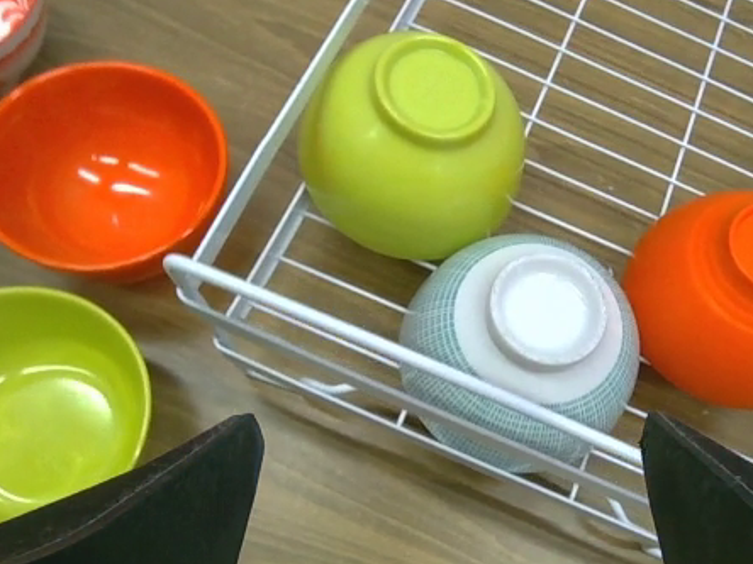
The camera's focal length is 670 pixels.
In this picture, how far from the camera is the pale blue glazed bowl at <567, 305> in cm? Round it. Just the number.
27
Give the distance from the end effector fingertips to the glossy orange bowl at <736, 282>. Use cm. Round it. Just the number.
18
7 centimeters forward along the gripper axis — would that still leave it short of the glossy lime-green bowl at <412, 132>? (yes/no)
Yes
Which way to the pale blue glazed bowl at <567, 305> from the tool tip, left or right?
right
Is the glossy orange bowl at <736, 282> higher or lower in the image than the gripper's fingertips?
Higher
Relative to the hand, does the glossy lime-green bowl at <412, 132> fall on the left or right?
left
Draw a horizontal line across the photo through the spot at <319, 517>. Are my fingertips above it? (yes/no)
Yes
